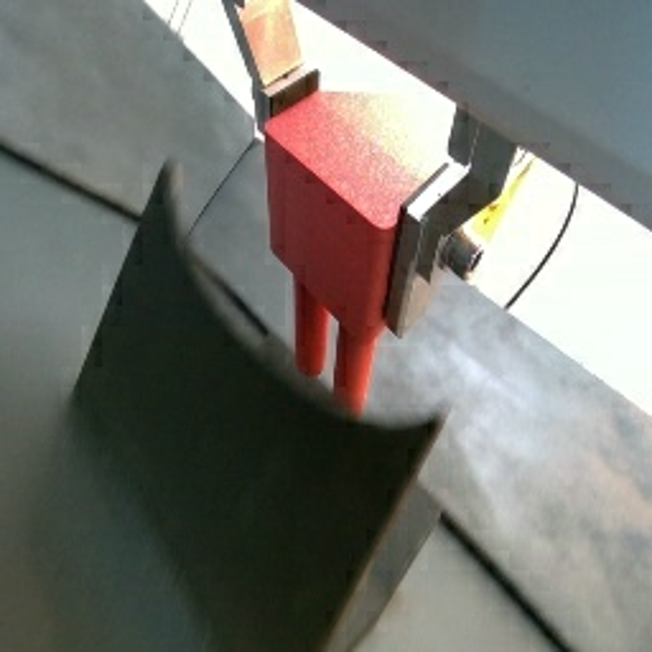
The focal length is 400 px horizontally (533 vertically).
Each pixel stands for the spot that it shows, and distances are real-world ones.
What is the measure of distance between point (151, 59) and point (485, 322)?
42.9 cm

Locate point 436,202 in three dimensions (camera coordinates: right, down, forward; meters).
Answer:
(0.031, -0.025, 0.103)

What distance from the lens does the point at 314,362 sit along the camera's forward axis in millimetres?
190

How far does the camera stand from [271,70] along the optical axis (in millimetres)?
131

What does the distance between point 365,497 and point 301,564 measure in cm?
2.2

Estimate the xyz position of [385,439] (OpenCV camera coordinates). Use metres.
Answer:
(0.016, 0.020, 0.094)

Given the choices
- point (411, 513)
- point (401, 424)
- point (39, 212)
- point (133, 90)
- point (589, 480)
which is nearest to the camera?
point (401, 424)

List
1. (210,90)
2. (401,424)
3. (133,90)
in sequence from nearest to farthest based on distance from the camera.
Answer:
(401,424) → (133,90) → (210,90)

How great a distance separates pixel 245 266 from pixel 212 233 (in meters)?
0.065

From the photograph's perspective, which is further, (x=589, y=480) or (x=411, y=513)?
(x=589, y=480)

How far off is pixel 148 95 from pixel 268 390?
1.408 feet

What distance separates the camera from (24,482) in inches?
4.35

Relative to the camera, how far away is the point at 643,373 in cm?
48.1

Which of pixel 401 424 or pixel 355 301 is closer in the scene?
pixel 401 424

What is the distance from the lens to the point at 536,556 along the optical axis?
279 mm

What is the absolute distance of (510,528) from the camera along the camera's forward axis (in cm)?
28.9

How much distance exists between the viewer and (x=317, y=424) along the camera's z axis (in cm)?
10.3

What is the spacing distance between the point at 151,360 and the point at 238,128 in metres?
0.506

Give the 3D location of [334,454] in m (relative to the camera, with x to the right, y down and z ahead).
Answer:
(0.004, 0.024, 0.100)

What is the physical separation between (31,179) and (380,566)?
0.341m

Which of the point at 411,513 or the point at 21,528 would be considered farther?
the point at 411,513

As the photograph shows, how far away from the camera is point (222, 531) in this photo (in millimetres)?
114

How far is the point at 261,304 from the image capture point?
0.411 meters
